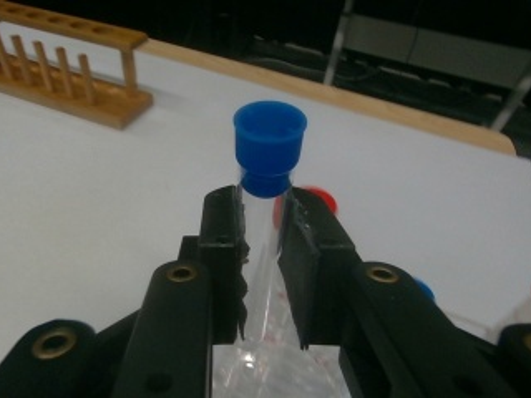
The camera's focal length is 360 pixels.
<question>Estimate depth: the blue cap at 271,121. Report lengths in metres. Number only.</question>
<answer>0.073</answer>
<question>The length of the blue cap at 271,121 is what? Report lengths in metres. Number only.</question>
<answer>0.020</answer>
<question>How wide do my fingers need to spread to hold the blue cap at 271,121? Report lengths in metres. Number only.</question>
<answer>0.013</answer>
